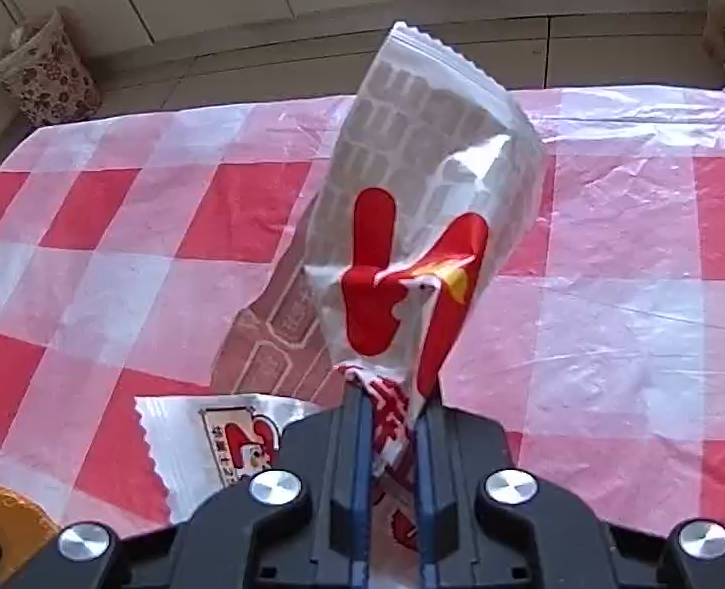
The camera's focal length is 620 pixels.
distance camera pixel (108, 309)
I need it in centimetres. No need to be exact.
Somewhere near 28 cm.
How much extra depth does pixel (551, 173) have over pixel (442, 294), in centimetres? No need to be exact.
Pixel (551, 173) is farther by 12 cm.
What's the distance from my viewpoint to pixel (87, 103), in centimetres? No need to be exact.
Somewhere near 129 cm.
